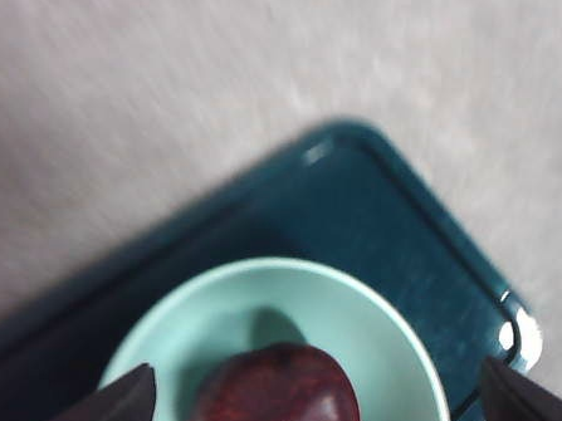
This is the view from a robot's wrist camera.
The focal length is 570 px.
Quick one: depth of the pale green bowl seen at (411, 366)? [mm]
215 mm
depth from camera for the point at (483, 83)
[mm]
352 mm
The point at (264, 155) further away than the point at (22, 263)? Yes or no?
yes
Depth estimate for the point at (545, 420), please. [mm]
89 mm
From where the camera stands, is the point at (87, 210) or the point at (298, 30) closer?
the point at (87, 210)
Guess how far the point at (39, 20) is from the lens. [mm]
296 mm
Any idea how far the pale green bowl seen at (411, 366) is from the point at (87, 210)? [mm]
157 mm
